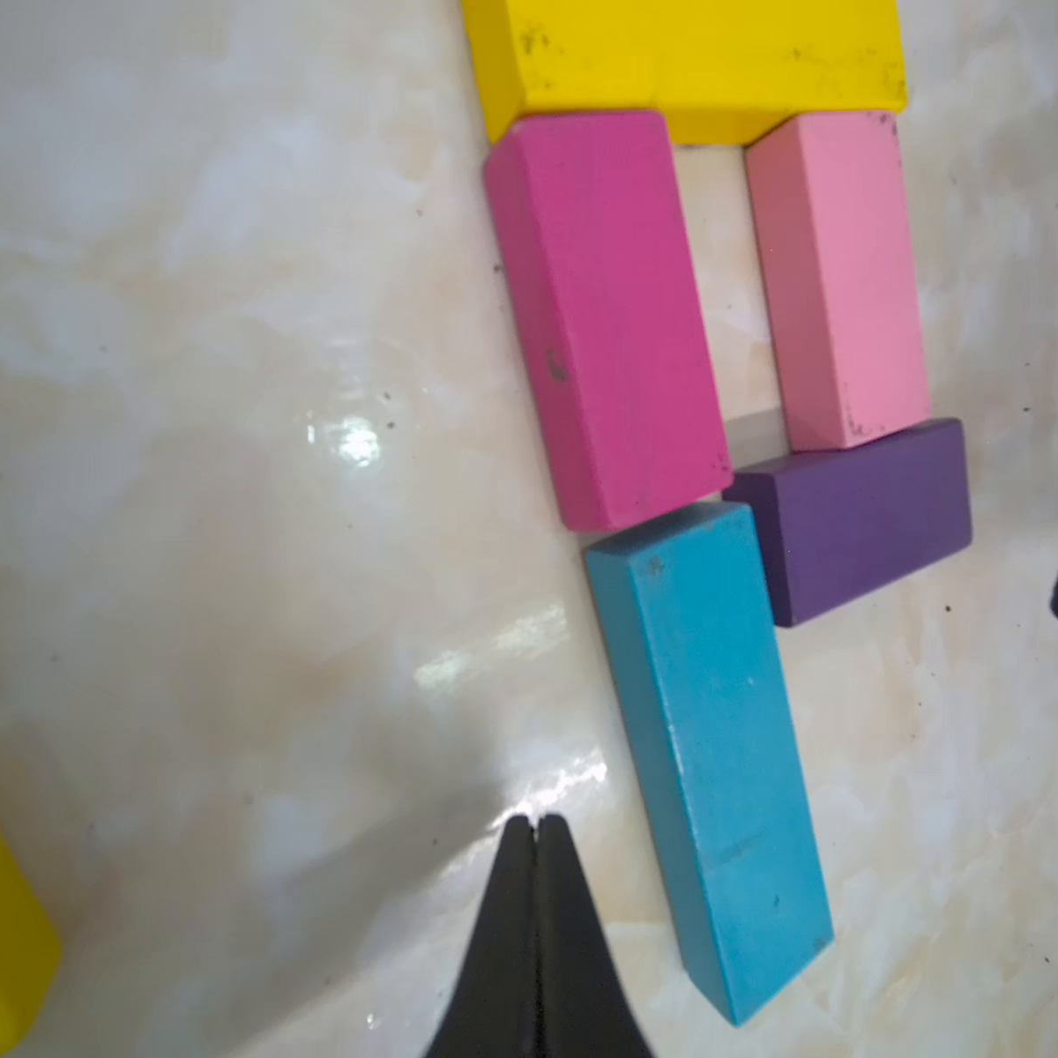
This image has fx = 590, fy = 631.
Grasp planning: width of the pink brick seen at (578,174)? In cm, please. Round it. Close to 3 cm.
In terms of depth, which comes first from the camera: the pink brick seen at (578,174) or the purple brick seen at (860,512)? Going with the pink brick.
